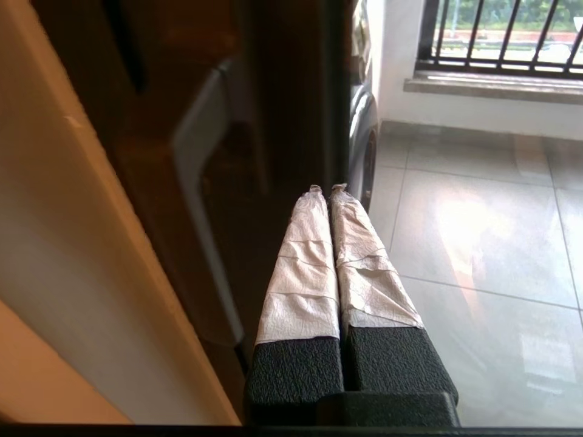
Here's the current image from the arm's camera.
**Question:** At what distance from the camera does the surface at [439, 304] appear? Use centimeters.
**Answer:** 127.1cm from the camera.

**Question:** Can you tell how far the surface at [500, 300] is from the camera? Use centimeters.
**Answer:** That's 126.6cm.

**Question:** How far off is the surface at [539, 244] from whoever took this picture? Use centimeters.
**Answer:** Approximately 138.9cm.

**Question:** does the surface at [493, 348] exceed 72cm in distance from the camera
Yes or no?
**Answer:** yes

